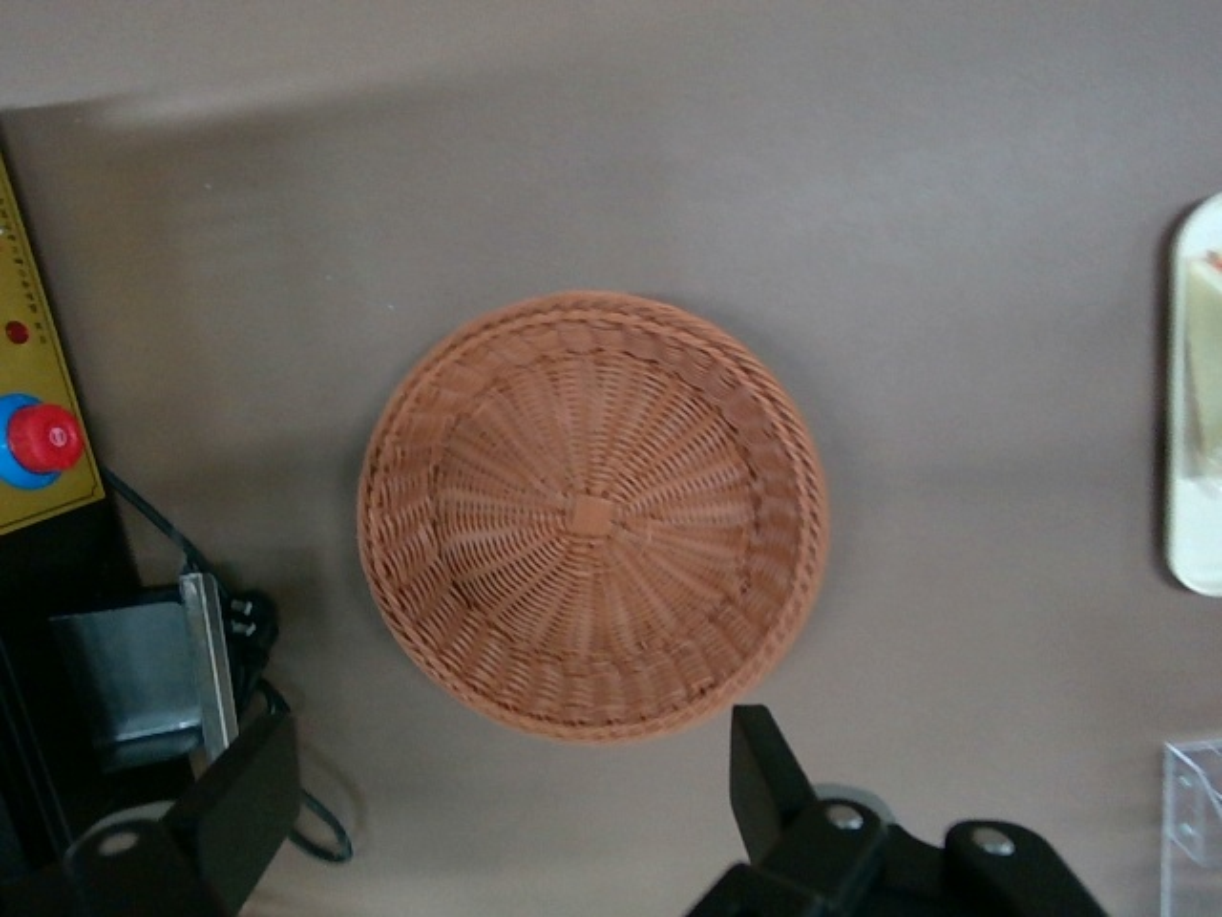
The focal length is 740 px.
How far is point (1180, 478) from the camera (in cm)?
49.1
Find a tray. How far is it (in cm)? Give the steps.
Pixel: (1184, 537)
Edge pixels: (1192, 211), (1192, 591)
Span in pixels = 591 - 211 = 380 px
Actual span: about 25.1 cm
Distance from the camera = focal length * actual span / span in pixels = 740 * 25.1 / 380 = 48.9 cm
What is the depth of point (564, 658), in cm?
52.0
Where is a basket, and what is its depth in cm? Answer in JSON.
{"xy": [590, 514], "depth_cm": 49.9}
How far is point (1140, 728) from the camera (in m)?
0.538
